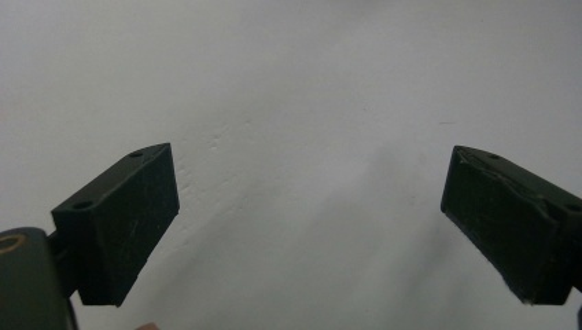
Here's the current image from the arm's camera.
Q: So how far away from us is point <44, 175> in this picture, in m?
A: It's 0.136 m away.
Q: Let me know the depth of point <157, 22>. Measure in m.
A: About 0.175 m.
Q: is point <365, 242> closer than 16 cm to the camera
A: Yes.
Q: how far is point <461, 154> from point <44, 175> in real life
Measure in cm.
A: roughly 17.1 cm
